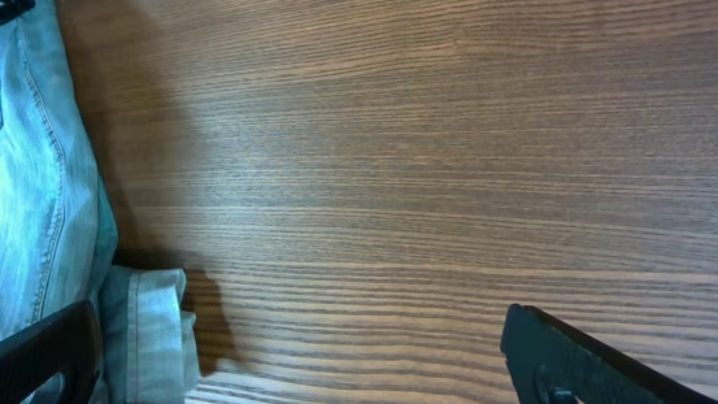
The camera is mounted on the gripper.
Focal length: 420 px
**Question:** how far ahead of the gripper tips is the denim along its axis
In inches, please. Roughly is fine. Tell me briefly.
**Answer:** Roughly 8 inches ahead of the tips.

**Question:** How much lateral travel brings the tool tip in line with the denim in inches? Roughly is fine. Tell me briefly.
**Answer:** 9 inches left or so.

